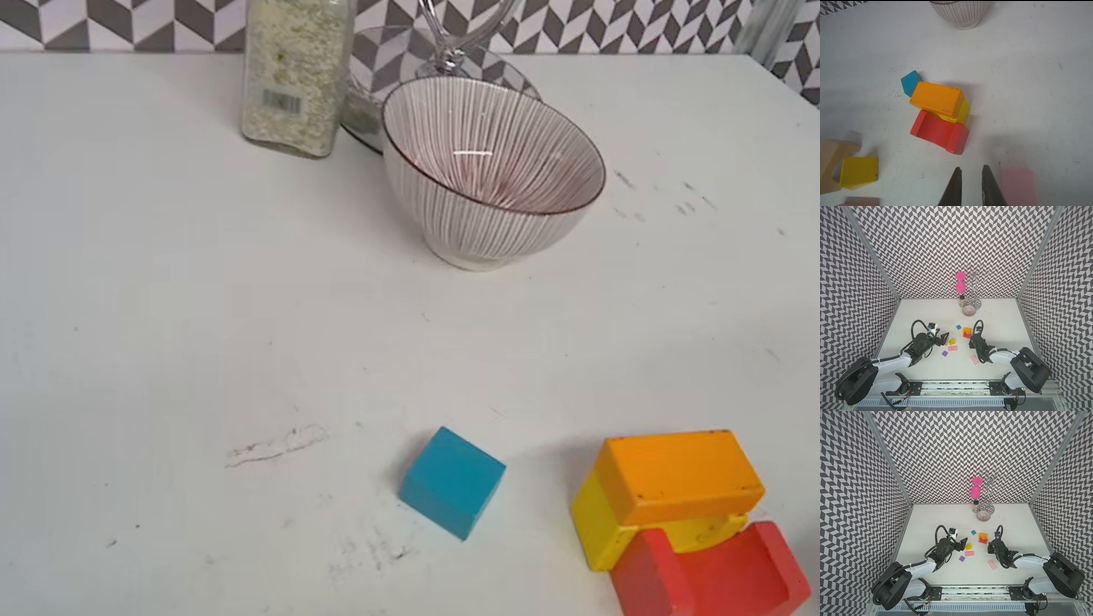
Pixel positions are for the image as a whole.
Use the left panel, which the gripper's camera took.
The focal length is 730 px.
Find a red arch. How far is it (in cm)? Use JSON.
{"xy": [704, 586], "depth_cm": 27.6}
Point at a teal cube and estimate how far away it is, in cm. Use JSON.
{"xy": [451, 482], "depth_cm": 27.5}
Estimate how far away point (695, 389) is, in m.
0.375
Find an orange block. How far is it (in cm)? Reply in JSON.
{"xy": [677, 476], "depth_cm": 27.0}
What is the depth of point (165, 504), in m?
0.252
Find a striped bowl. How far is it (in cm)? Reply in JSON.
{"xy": [475, 209], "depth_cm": 32.8}
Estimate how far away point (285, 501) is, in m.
0.265
